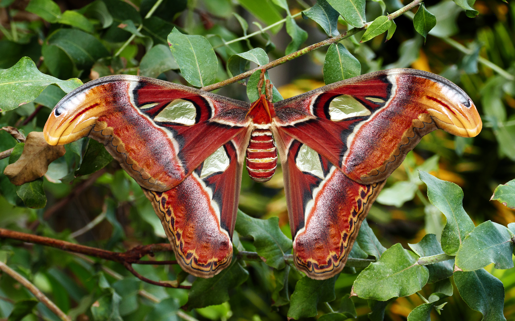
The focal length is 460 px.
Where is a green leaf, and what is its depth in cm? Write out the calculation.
Position in the image: (450, 210)
Edge pixels: (425, 171), (457, 252)
Size in the image = √((457 − 425)² + (252 − 171)²) = 87 px
True size ≈ 4.5 cm
Distance from the camera = focal length × true size ÷ size in the image = 460 × 4.5 ÷ 87 = 23.8 cm
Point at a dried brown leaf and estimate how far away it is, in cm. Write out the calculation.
Position in the image: (33, 160)
Edge pixels: (11, 181), (50, 145)
Size in the image = √((50 − 11)² + (181 − 145)²) = 53 px
True size ≈ 2.8 cm
Distance from the camera = focal length × true size ÷ size in the image = 460 × 2.8 ÷ 53 = 24.3 cm
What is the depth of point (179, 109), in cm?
25.8
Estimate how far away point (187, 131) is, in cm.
26.4
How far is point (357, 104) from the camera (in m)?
0.255
